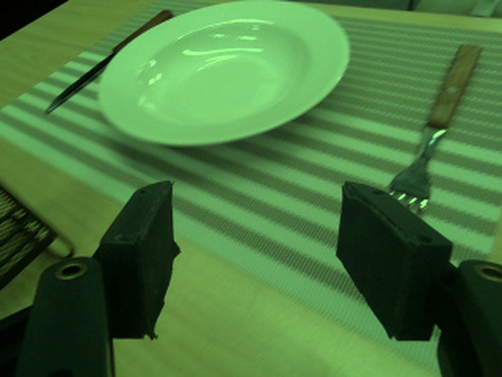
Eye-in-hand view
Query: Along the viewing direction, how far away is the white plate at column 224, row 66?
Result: ~33.1 cm
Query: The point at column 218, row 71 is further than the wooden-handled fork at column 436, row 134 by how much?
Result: ~8.1 cm
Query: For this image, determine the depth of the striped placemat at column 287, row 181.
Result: ~23.9 cm
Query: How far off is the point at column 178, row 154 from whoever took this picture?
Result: ~27.1 cm
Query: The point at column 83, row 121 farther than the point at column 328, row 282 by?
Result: ~12.8 cm
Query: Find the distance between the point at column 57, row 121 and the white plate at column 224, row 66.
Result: ~17.6 cm
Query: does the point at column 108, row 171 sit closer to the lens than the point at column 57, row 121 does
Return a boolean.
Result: true
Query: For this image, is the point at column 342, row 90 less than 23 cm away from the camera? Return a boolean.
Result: false
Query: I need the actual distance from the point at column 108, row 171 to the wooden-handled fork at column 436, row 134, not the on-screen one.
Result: ~24.7 cm
